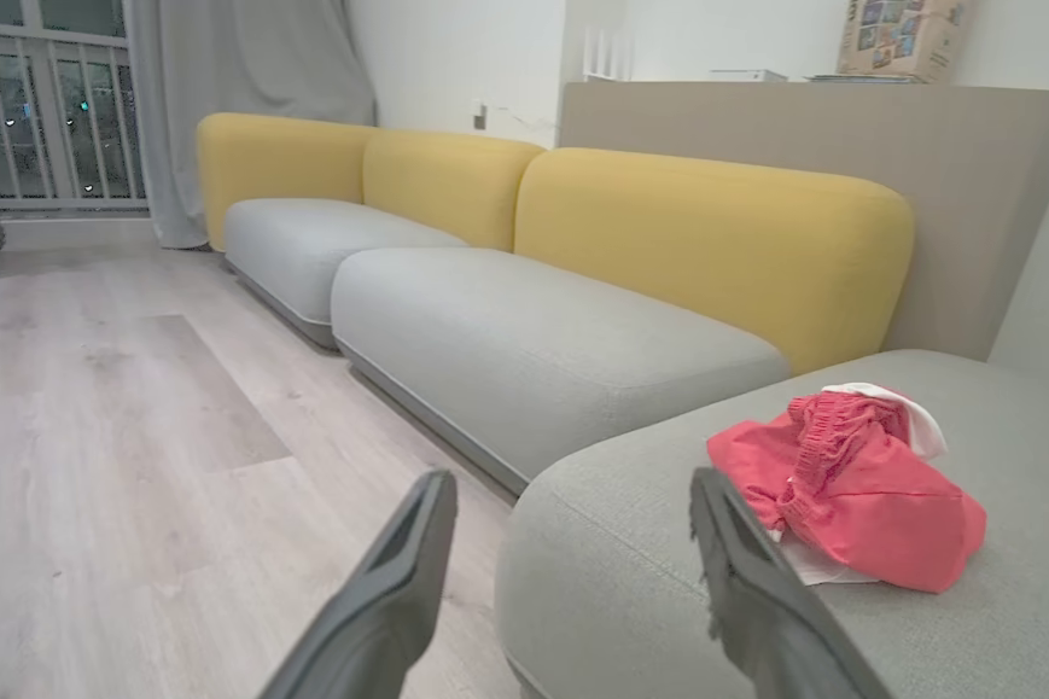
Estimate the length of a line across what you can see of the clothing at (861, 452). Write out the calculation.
Actual span ≈ 13.9 cm
Edge pixels: (818, 550), (887, 397)
Span in the image = √((887 - 818)² + (550 - 397)²) = 168 px
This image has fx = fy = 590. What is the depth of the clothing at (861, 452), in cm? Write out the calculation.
Depth = focal length × actual span / span in the image = 590 × 13.9 / 168 = 48.8 cm
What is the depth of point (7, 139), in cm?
256.0
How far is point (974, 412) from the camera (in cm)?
89.1
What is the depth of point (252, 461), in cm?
122.4
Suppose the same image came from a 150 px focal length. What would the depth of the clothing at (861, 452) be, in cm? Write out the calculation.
Depth = focal length × actual span / span in the image = 150 × 13.9 / 168 = 12.4 cm
